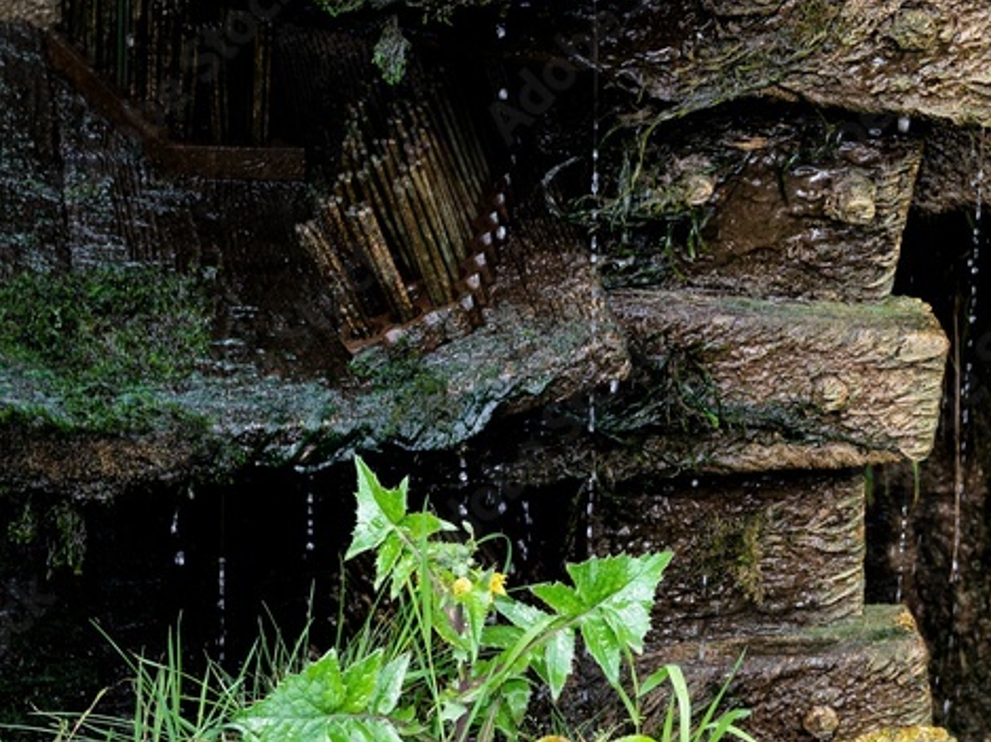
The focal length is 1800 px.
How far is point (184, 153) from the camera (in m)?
2.602
